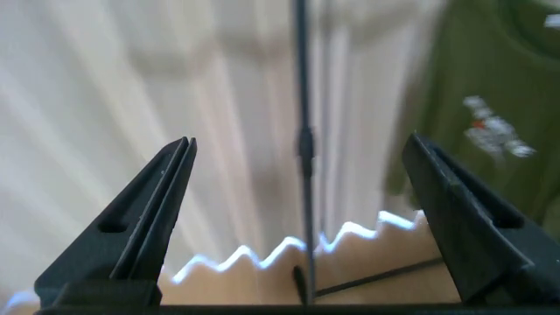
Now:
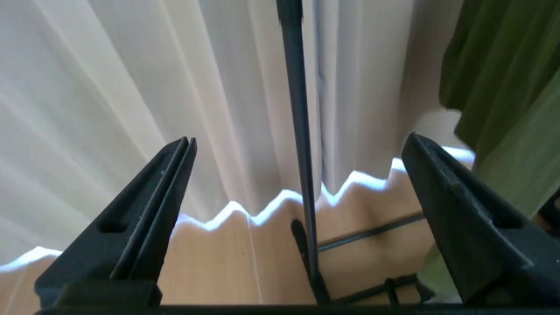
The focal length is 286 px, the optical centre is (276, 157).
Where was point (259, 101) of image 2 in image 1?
[274, 180]
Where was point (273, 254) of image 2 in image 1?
[276, 296]
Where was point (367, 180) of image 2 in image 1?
[359, 230]
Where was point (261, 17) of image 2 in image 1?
[281, 130]
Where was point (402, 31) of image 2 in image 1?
[387, 135]
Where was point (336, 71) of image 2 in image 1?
[335, 160]
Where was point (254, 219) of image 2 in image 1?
[260, 263]
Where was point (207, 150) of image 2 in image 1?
[229, 213]
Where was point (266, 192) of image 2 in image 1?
[273, 243]
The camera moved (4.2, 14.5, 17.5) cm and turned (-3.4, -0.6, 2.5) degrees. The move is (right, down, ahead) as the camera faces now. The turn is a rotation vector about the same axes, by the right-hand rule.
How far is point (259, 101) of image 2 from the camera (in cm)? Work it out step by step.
In image 1: (274, 180)
Lens distortion: small
Without the rotation = (274, 180) rotated by (3.4, 0.6, -2.5) degrees = (278, 163)
Disparity in y = 163 - 101 = 62 px
Pixels from centre = 163 - 157 = 6 px
Depth = (focal length × move down - pixels from centre × move ahead) / disparity = (286 × 14.5 - 6 × 17.5) / 62 = (4147 - 105) / 62 = 4042 / 62 = 65.2 cm
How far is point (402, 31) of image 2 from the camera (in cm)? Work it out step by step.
In image 1: (387, 135)
Lens distortion: small
Without the rotation = (387, 135) rotated by (3.4, 0.6, -2.5) degrees = (390, 113)
Disparity in y = 113 - 31 = 82 px
Pixels from centre = 113 - 157 = -44 px
Depth = (focal length × move down - pixels from centre × move ahead) / disparity = (286 × 14.5 - (-44) × 17.5) / 82 = (4147 - (-770)) / 82 = 4917 / 82 = 60.0 cm
